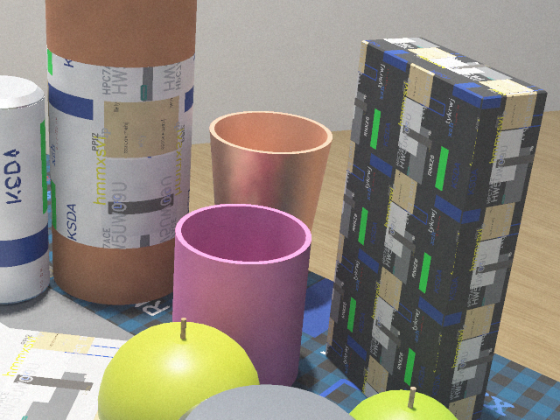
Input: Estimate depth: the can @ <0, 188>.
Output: around 538 mm
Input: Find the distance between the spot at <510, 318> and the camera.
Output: around 2465 mm
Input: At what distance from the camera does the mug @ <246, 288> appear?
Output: around 472 mm
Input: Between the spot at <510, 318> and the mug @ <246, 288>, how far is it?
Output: around 2109 mm
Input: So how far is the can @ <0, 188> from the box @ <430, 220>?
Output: around 253 mm
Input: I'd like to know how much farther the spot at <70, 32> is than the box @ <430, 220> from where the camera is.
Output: around 79 mm
